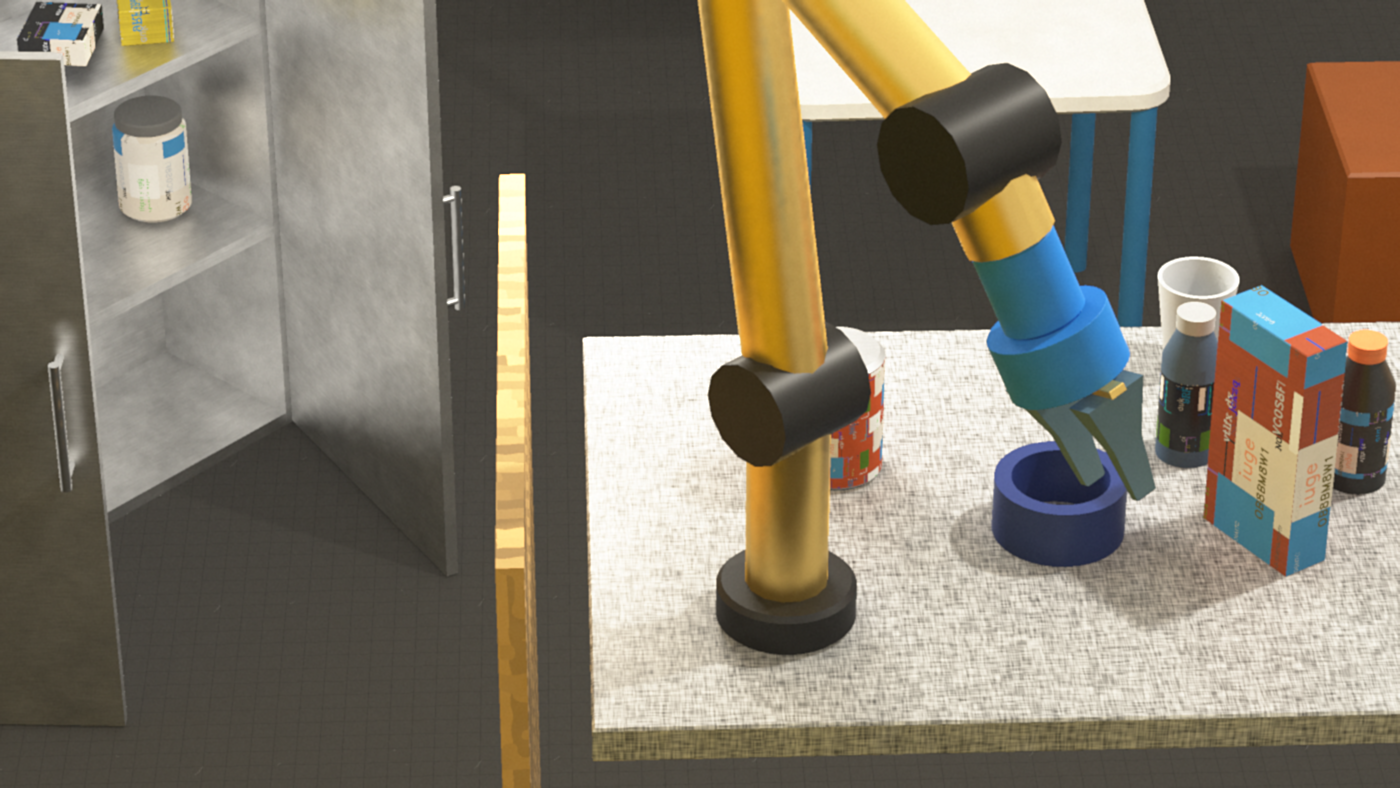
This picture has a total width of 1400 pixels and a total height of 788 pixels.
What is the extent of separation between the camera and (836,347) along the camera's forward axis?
282.6 cm

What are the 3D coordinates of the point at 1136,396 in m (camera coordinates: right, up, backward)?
(0.282, -0.002, -2.553)

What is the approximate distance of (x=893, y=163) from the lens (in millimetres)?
2509

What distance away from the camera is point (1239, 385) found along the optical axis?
2.96 m

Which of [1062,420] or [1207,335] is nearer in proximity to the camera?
[1062,420]

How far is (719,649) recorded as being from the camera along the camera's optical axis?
2.91m

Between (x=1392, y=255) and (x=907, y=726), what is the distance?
1926mm

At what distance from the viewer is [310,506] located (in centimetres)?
443.4

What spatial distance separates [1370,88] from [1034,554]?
6.134 feet

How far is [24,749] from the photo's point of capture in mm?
4058

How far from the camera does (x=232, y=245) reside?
4394mm

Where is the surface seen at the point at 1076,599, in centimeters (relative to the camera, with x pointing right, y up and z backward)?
(28.3, -15.4, -296.4)

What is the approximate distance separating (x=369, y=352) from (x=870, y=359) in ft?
4.49

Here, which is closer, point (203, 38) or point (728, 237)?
point (728, 237)

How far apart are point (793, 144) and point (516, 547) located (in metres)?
0.34

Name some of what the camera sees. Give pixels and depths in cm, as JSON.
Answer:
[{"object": "box", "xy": [1274, 429], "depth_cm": 294.3}, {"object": "bottle", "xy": [1187, 388], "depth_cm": 307.5}]

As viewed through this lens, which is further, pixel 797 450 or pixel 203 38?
pixel 203 38

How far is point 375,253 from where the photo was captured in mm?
4226
